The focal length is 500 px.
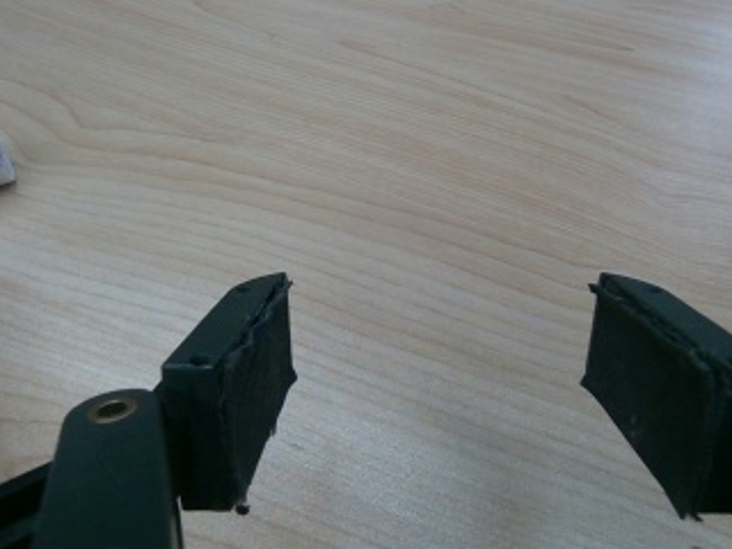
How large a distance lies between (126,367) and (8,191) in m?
0.098

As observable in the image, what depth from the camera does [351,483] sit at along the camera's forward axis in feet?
0.432

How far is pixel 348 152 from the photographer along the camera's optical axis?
0.678ft

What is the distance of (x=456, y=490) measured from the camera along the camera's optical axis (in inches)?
5.11

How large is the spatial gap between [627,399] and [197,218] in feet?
0.505

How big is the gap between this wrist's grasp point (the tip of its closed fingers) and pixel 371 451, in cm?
5.1

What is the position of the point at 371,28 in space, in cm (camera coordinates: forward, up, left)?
(26.3, 13.0, -0.3)

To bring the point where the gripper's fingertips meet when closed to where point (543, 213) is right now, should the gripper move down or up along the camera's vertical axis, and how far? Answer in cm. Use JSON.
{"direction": "up", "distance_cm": 3.0}

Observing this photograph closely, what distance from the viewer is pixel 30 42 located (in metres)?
0.257

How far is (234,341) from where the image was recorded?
7.4 centimetres

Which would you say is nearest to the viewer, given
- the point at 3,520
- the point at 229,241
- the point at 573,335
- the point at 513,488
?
the point at 3,520

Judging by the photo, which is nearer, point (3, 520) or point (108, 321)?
point (3, 520)

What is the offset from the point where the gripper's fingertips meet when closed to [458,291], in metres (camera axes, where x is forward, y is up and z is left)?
(0.054, 0.001, -0.015)

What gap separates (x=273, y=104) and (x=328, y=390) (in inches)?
5.46

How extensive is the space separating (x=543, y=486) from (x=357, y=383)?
5.8 centimetres

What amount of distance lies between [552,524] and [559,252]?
91 millimetres

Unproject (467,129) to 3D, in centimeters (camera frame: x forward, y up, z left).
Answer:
(21.4, 6.3, -4.5)

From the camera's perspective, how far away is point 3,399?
0.484 feet

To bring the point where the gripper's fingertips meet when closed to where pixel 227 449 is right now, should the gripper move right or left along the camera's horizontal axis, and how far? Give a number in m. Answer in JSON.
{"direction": "left", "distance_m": 0.035}

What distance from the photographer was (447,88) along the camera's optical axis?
23.2cm

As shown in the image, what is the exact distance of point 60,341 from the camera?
158 mm

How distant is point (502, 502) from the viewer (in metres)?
0.128

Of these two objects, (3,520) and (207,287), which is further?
(207,287)

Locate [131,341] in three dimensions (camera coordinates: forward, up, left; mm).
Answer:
(157, -21, 72)

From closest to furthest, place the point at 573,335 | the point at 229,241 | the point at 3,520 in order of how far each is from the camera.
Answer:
the point at 3,520 → the point at 573,335 → the point at 229,241

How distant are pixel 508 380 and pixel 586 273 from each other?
0.052m

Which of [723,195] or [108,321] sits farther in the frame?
[723,195]
